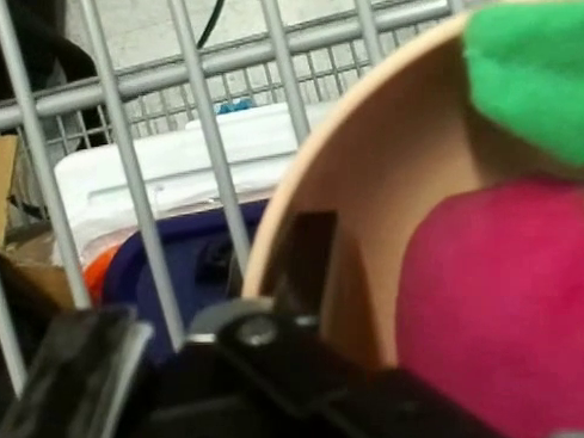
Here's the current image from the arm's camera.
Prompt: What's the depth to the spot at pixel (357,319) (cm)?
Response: 16.1 cm.

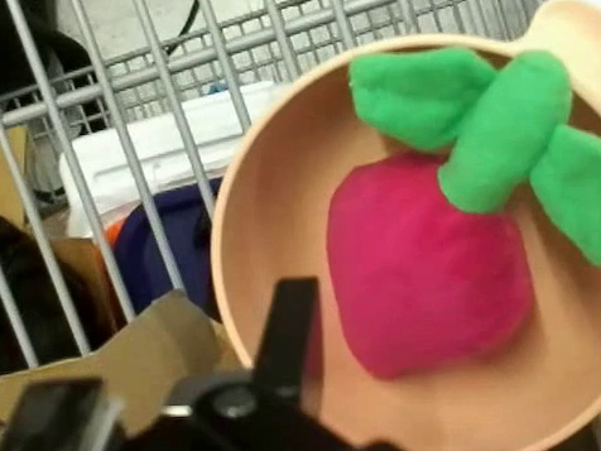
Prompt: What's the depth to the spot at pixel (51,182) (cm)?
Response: 82.1 cm.

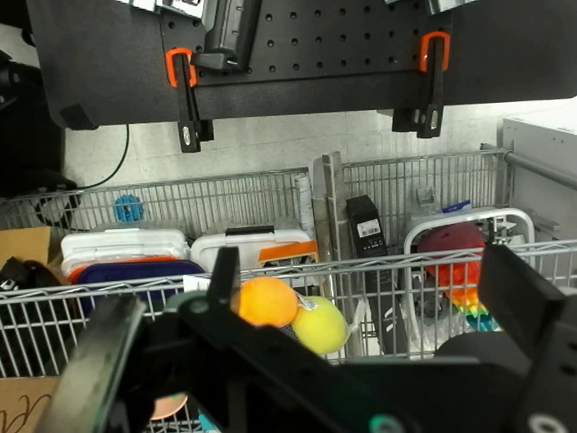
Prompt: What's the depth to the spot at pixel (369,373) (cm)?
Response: 9.0 cm.

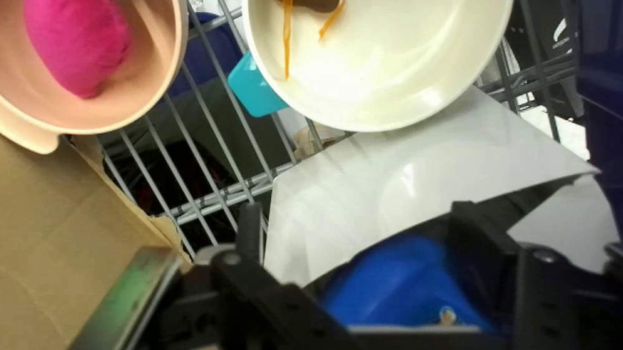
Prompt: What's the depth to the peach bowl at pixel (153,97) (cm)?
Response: 23.6 cm.

